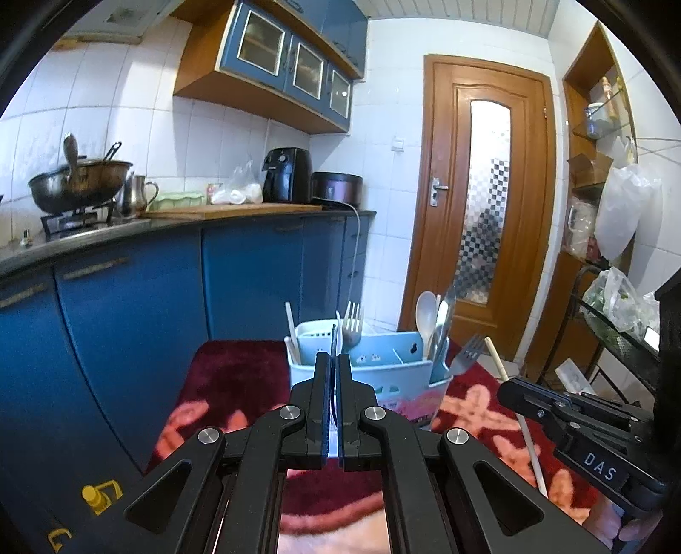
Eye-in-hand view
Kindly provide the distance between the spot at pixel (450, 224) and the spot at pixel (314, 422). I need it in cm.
161 centimeters
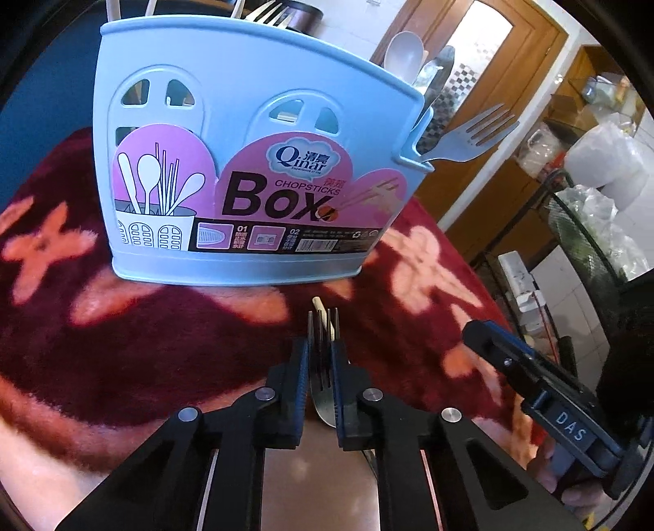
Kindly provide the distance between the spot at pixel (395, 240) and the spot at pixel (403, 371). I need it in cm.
15 centimeters
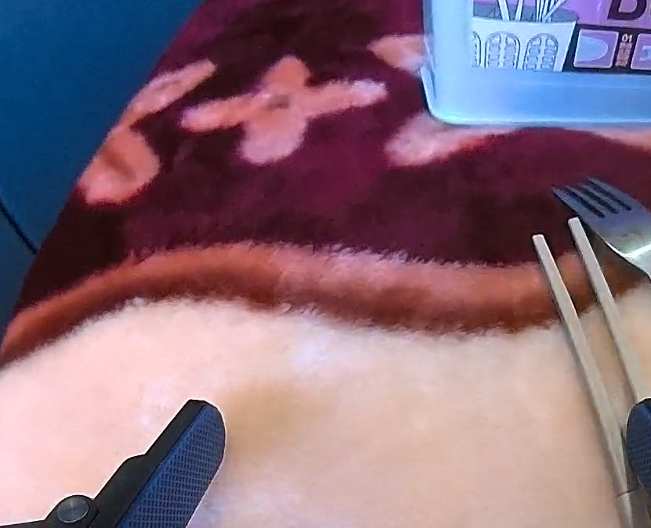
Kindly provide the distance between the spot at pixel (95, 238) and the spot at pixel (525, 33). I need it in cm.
19 centimeters
